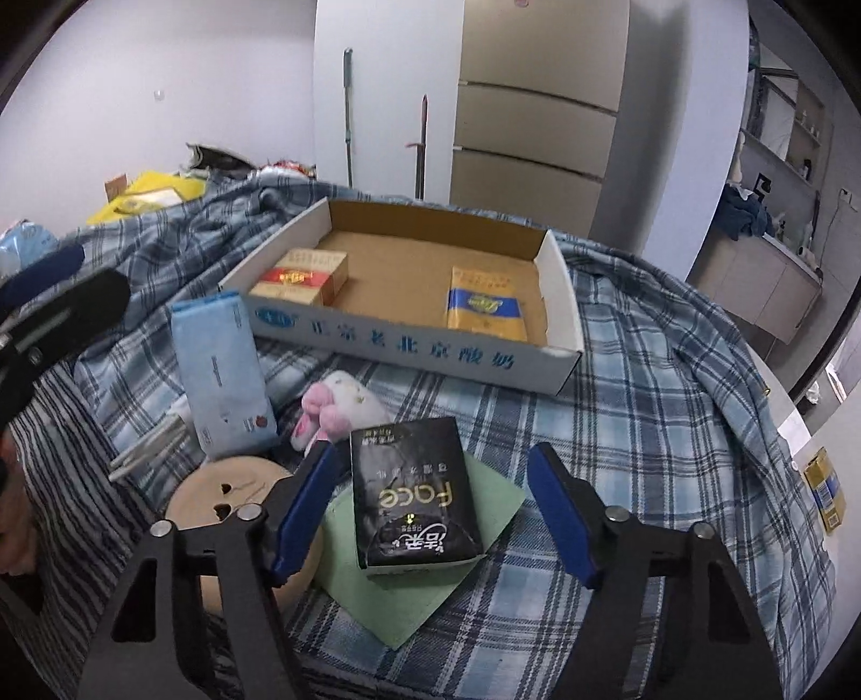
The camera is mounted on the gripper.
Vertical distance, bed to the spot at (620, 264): 26 mm.
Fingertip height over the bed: 38 mm.
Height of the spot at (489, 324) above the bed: 19 mm.
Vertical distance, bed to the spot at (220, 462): 18 mm.
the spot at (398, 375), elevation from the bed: 0 mm.
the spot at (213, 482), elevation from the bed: 19 mm.
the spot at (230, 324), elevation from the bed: 60 mm.
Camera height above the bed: 156 mm.
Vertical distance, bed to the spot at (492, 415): 0 mm.
